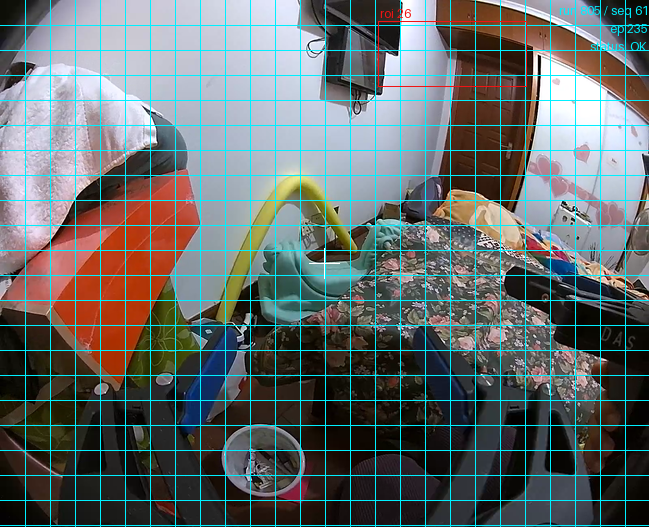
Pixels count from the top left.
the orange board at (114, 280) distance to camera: 14.6 centimetres.
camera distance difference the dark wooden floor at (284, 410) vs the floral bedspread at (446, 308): 24.3 centimetres.
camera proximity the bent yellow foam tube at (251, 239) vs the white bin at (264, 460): The white bin.
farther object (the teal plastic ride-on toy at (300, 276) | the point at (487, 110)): The point at (487, 110).
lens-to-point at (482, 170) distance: 237.4 centimetres.
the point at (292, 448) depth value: 46.9 centimetres.
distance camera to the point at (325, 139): 107.7 centimetres.
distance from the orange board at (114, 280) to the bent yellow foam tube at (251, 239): 79.9 centimetres.
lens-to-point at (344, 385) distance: 42.6 centimetres.
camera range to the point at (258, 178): 87.8 centimetres.
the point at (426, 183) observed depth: 210.4 centimetres.
